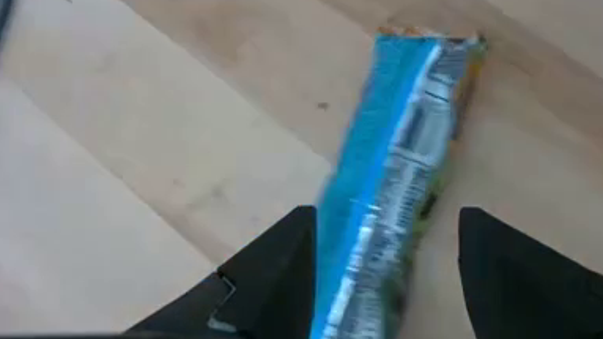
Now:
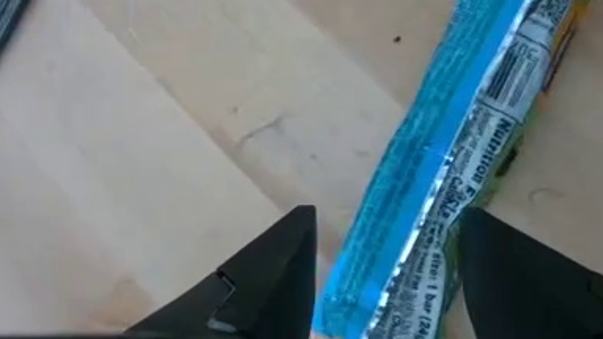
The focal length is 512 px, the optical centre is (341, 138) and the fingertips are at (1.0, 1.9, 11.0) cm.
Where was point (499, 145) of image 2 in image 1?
[419, 191]
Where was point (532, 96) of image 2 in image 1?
[443, 145]
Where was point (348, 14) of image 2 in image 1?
[277, 87]
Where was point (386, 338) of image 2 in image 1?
out of view
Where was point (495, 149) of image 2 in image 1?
[415, 195]
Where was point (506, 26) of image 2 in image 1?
[410, 85]
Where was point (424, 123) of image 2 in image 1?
[349, 178]
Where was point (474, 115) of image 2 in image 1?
[392, 166]
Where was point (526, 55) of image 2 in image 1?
[432, 109]
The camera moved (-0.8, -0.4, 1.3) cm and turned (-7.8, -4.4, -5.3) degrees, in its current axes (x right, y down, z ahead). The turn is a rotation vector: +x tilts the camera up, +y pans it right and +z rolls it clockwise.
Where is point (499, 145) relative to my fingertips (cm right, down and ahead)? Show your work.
Same point in image 1: (419, 191)
Lens distortion: small
Without the rotation = (419, 191) rotated by (7.8, 4.4, 5.3) degrees = (457, 130)
Parallax in x = 457 − 499 = -42 px
Pixels from centre = 457 − 341 = 116 px
Depth = (focal length × move right − pixels from centre × move ahead) / parallax = (512 × (-0.8) − 116 × 1.3) / (-42) = (-409.6 − 150.8) / (-42) = -560.4 / (-42) = 13.3 cm
Right of the camera = (x − centre x) × depth / focal length = (499 − 341) × 13.3 / 512 = 4.1 cm
Down from the camera = (y − centre y) × depth / focal length = (145 − 138) × 13.3 / 512 = 0.2 cm
Offset = (right, down, depth) − fingertips = (4.1, 0.2, 13.3) − (1.0, 1.9, 11.0) = (3.1, -1.7, 2.3) cm
Is that point where the fingertips would close? no
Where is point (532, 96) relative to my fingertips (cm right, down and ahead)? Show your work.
Same point in image 1: (443, 145)
Lens distortion: small
Without the rotation = (443, 145) rotated by (7.8, 4.4, 5.3) degrees = (488, 86)
Parallax in x = 488 − 532 = -44 px
Pixels from centre = 488 − 341 = 147 px
Depth = (focal length × move right − pixels from centre × move ahead) / parallax = (512 × (-0.8) − 147 × 1.3) / (-44) = (-409.6 − 191.1) / (-44) = -600.7 / (-44) = 13.7 cm
Right of the camera = (x − centre x) × depth / focal length = (532 − 341) × 13.7 / 512 = 5.1 cm
Down from the camera = (y − centre y) × depth / focal length = (96 − 138) × 13.7 / 512 = -1.1 cm
Offset = (right, down, depth) − fingertips = (5.1, -1.1, 13.7) − (1.0, 1.9, 11.0) = (4.1, -3.0, 2.7) cm
Is that point where the fingertips would close? no
